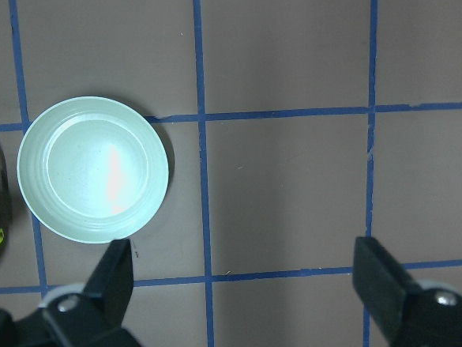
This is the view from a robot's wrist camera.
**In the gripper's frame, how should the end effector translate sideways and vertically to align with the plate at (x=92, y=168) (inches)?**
7.4 inches left and 2.0 inches down.

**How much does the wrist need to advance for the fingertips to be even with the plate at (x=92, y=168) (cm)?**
33.9 centimeters.

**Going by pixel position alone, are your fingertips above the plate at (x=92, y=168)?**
No.

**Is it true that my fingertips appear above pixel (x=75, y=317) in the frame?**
Yes.

